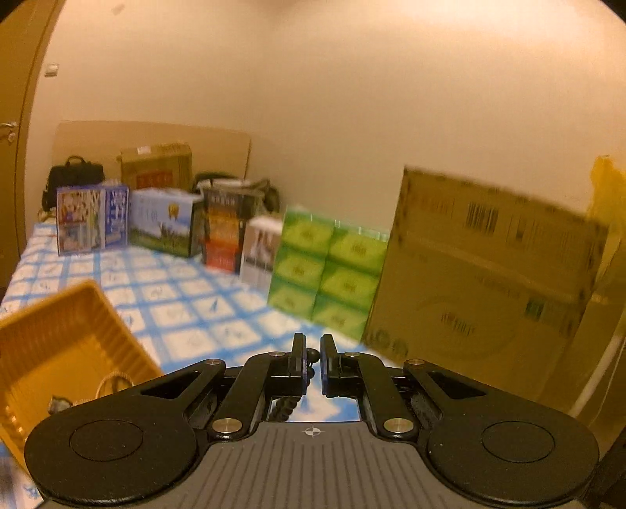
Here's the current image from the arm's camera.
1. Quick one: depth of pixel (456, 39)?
approximately 31.4 inches
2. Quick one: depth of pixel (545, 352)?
approximately 13.7 inches
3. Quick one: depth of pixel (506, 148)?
approximately 31.1 inches
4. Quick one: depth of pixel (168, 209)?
approximately 35.0 inches
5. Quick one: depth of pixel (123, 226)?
approximately 34.5 inches
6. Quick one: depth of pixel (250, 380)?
approximately 3.0 inches
